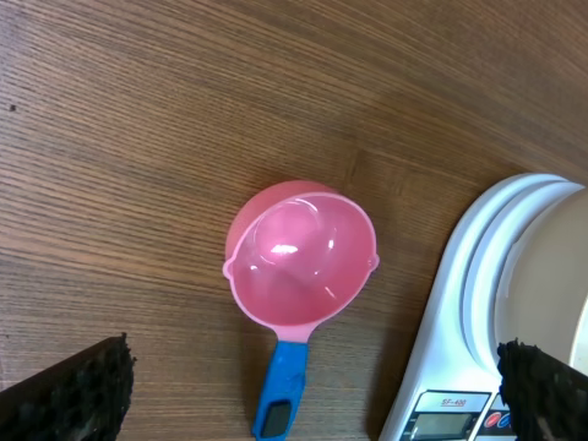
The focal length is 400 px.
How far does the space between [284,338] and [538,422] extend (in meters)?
0.137

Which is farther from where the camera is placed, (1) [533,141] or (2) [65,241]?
(1) [533,141]

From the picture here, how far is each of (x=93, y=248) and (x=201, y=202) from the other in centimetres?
5.3

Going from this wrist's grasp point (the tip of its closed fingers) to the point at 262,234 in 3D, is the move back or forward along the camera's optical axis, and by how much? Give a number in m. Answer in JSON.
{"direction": "forward", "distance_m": 0.114}

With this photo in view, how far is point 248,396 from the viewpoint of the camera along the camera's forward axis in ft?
0.766

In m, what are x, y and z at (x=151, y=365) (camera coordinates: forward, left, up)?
(0.211, 0.074, -0.075)

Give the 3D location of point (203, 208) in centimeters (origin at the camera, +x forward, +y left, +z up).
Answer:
(20.6, 4.5, 0.6)

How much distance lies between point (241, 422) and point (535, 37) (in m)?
0.315

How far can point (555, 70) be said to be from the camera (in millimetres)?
271

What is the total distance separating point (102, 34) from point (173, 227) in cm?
9.1

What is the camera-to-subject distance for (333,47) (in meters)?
0.213

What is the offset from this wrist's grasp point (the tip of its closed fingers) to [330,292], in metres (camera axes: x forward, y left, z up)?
(0.116, -0.013, -0.004)

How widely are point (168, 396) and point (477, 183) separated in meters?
0.232

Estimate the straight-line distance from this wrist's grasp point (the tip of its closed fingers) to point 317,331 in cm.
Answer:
15.0

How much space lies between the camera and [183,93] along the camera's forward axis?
0.193 metres

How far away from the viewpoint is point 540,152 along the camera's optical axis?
11.03 inches

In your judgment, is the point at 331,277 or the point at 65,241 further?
the point at 331,277

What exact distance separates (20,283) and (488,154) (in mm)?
276

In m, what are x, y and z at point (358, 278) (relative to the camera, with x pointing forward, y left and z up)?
(0.205, -0.034, -0.030)

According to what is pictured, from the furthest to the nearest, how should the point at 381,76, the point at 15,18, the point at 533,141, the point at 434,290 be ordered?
1. the point at 533,141
2. the point at 434,290
3. the point at 381,76
4. the point at 15,18

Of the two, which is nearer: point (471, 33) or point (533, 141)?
point (471, 33)

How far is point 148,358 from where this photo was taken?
0.210 metres

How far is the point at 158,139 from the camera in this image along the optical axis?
0.193 metres

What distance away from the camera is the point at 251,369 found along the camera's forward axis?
0.758 feet

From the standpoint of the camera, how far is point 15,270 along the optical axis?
7.23 inches

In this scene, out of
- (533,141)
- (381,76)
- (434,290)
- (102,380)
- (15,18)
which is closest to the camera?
(102,380)

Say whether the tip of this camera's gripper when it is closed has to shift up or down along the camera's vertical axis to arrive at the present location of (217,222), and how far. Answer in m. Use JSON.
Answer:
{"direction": "up", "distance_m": 0.033}
